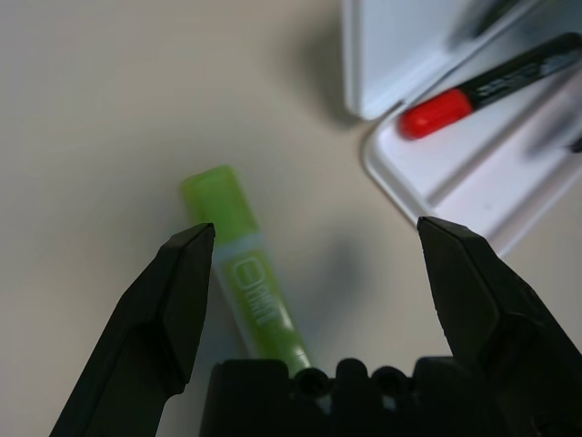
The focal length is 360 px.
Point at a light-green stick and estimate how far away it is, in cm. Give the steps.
Pixel: (245, 273)
Endpoints: (221, 284), (269, 264)
Span in the image = √((269 - 221)² + (284 - 264)²) = 52 px
Physical span ≈ 2.3 cm
Distance = focal length × physical span / span in the image = 360 × 2.3 / 52 = 15.9 cm
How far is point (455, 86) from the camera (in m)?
0.198
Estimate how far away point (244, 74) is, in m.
0.184
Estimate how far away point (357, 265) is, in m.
0.173
